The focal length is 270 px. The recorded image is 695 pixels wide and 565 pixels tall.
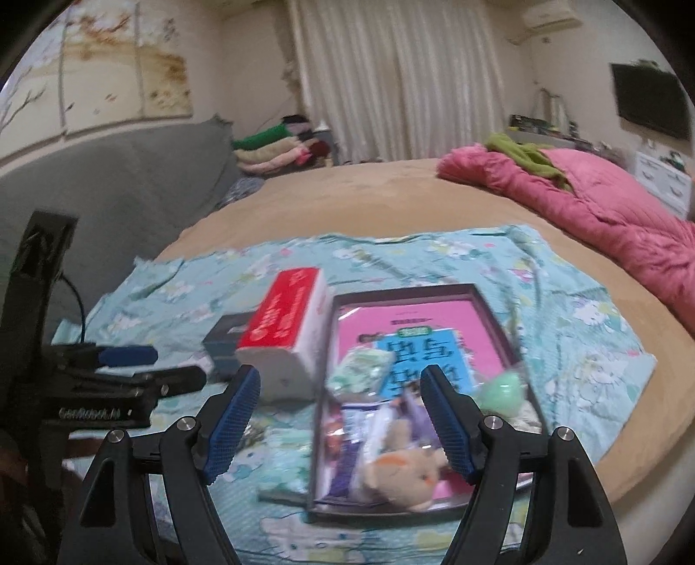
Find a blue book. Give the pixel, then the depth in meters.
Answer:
(426, 352), 0.327 meters

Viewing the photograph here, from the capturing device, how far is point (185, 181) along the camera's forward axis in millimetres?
1102

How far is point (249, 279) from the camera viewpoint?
1.887 feet

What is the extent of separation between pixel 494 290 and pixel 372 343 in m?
0.24

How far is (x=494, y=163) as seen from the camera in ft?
2.64

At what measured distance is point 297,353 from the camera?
0.857 ft

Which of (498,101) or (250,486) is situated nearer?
(250,486)

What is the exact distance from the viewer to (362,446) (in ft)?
0.66

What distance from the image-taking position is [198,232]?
942 mm

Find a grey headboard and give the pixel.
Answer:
(109, 187)

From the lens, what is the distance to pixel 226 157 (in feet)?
4.99

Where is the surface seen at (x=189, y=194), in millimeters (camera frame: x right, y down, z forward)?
(-774, -519, 1128)

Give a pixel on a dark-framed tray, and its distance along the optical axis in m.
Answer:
(469, 289), 0.389 m

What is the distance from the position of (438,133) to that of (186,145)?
8.098 feet

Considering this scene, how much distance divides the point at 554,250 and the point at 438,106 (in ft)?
8.69

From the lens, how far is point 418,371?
12.01 inches

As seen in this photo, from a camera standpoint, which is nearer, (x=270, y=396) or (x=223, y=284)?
(x=270, y=396)

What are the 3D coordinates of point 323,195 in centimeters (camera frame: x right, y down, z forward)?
(-8.0, -42.6, 106.2)

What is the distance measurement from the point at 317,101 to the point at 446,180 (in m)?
2.01

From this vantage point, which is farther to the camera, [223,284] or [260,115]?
[260,115]

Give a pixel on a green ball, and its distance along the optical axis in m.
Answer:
(504, 387), 0.209 m
